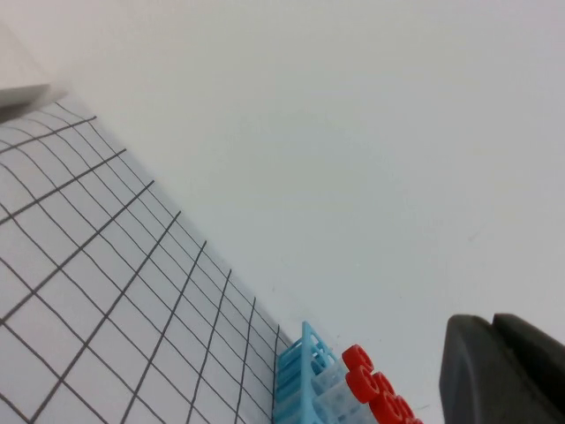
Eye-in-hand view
camera-to-pixel 365,339 distance: 71.4 cm.
viewer distance to pixel 169,272: 53.2 cm.
distance from camera to pixel 272,140: 64.1 cm.
spatial distance pixel 169,272 to pixel 189,155: 17.4 cm.
